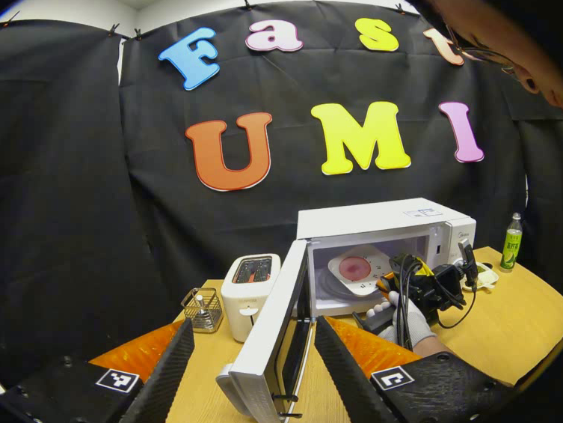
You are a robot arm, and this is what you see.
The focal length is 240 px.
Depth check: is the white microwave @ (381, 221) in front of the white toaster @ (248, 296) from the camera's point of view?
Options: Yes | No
No
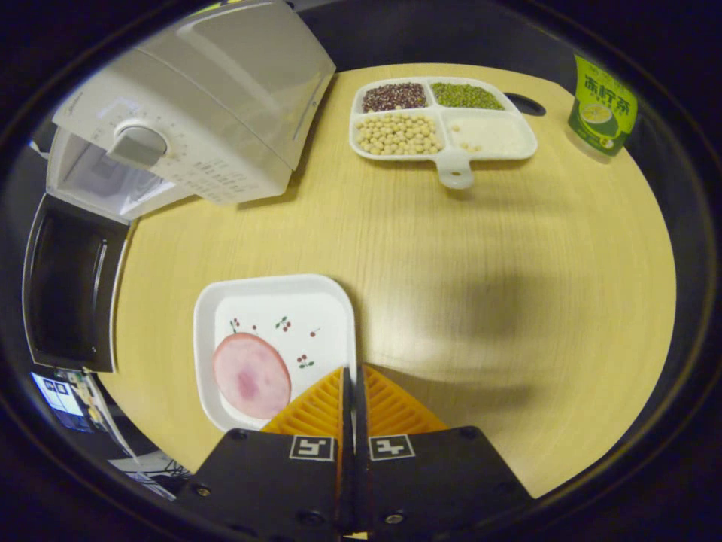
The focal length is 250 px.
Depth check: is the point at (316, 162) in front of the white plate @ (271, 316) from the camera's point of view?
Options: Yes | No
No
